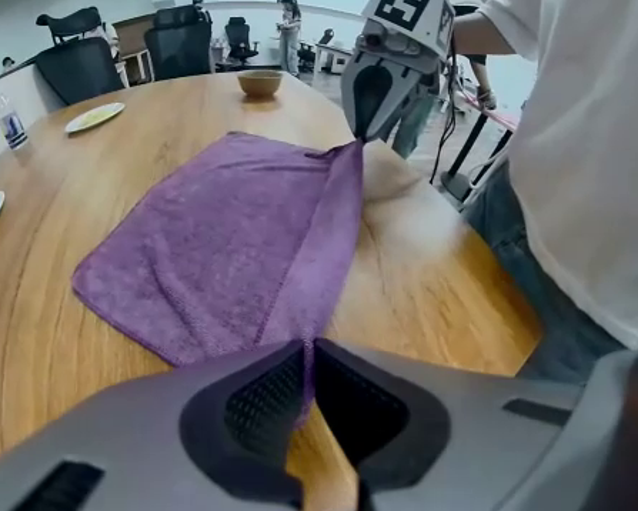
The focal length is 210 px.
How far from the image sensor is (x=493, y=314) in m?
0.18

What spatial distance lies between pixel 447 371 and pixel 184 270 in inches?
6.90

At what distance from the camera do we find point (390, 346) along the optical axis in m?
0.15

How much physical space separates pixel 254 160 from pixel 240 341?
0.21m

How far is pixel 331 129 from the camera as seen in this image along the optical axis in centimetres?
34.9

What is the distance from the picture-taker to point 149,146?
9.69 inches

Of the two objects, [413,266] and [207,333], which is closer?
[207,333]

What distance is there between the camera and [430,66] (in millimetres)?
172

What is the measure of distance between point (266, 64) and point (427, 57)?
4.83m

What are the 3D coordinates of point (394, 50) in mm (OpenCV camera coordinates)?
(89, -228, 174)

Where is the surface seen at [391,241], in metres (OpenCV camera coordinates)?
(0.073, -0.013, 0.209)

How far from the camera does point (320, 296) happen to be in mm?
161

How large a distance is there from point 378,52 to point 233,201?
0.25 meters

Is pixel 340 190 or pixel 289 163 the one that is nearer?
pixel 340 190

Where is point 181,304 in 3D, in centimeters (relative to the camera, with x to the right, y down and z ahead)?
(-9.7, 3.7, 13.6)

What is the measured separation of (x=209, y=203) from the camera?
7.71 inches

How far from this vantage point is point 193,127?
0.29 meters

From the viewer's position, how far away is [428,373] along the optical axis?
0.07m

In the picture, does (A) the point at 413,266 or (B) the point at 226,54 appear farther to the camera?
(B) the point at 226,54

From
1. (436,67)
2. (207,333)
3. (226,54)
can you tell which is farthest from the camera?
(226,54)

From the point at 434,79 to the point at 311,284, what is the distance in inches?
10.77

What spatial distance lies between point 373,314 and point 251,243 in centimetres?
11.4

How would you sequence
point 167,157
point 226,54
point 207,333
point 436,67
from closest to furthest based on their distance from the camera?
1. point 207,333
2. point 436,67
3. point 167,157
4. point 226,54
